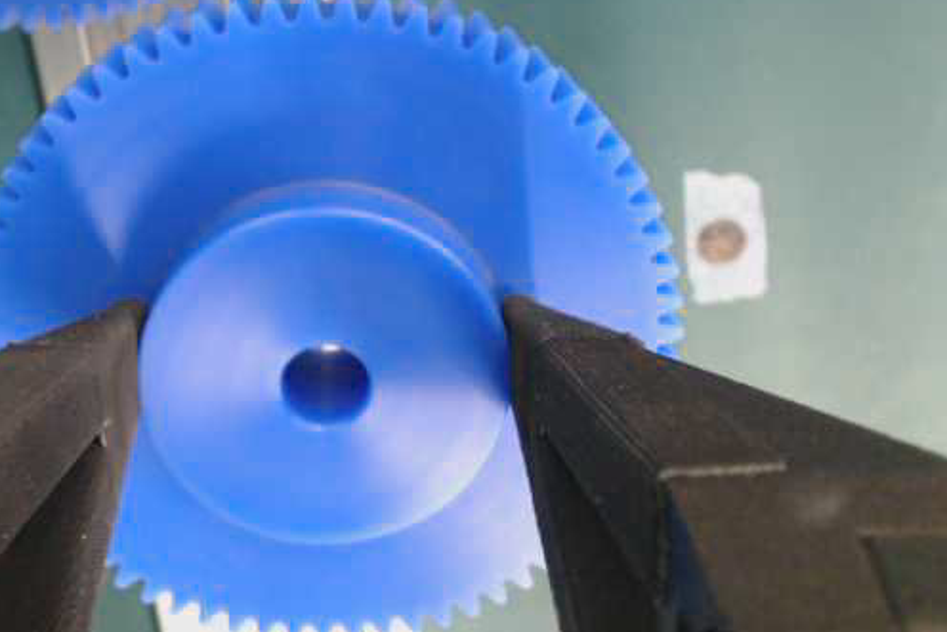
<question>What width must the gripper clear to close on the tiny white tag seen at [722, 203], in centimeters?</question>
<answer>1.9 centimeters</answer>
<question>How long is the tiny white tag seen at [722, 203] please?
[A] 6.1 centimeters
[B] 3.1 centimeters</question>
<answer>B</answer>
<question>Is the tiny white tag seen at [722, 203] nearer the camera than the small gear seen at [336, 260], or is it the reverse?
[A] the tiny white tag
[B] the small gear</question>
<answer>B</answer>
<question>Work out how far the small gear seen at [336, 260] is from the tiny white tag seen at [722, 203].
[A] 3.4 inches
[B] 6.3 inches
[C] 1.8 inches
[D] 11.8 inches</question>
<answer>B</answer>
